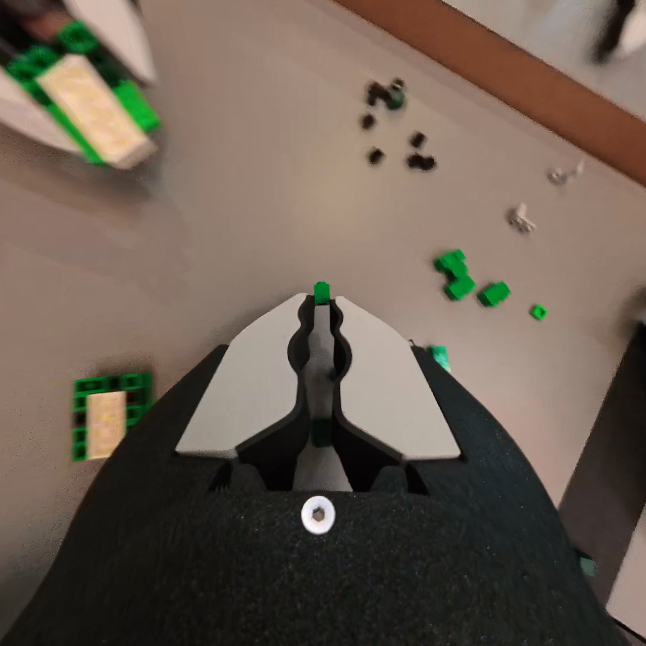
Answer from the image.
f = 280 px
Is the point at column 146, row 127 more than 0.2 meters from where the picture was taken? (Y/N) N
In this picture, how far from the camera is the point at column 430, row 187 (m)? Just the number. 0.196
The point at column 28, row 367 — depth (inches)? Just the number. 6.3
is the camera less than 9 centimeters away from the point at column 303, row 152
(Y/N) N
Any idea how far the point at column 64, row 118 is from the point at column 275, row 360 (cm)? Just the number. 13.0
